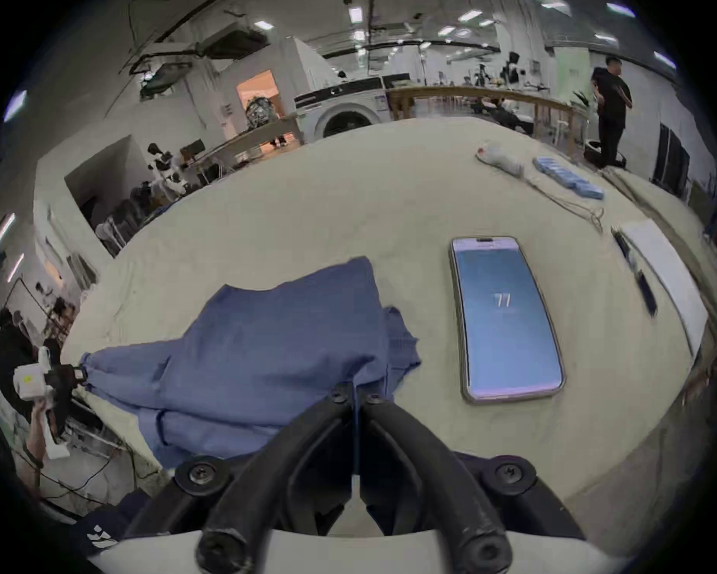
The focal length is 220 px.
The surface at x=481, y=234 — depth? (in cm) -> 20.9cm
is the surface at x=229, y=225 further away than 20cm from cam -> Yep
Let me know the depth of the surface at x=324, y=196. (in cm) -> 35.7cm
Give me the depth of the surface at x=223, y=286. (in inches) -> 9.4in
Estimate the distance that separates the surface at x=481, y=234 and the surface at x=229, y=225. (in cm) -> 44.9cm
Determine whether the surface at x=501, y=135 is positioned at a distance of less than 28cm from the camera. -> Nope
